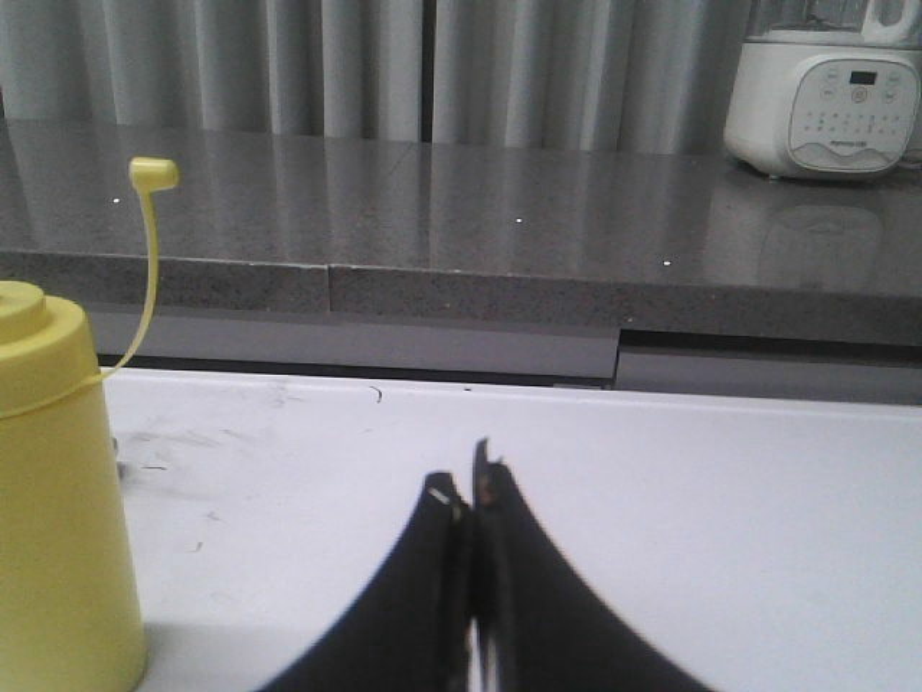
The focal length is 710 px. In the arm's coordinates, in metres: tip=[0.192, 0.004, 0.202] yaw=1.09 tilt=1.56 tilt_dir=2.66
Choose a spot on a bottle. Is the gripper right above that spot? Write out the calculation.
Bottle: pixel (58, 505)
Spot straight below the gripper: below the image
Error right in the image ≈ -0.141 m
Error up in the image ≈ 0.111 m
Image right, in the arm's axes = (cos(yaw), sin(yaw)) = (cos(1.09), sin(1.09)) = (0.462, 0.887)
Image up, in the arm's axes = (-sin(yaw), cos(yaw)) = (-0.887, 0.462)
Move = error right × image right + error up × image up = -0.141 × (0.462, 0.887) + 0.111 × (-0.887, 0.462) = (-0.164, -0.074) m
Goal = tip + move = (0.192, 0.004) + (-0.164, -0.074) = (0.028, -0.070) m
Distance to move = √((-0.164)² + (-0.074)²) = 0.180 m
Lined up (within 0.02 m)? 0.180 ≥ 0.02, so no
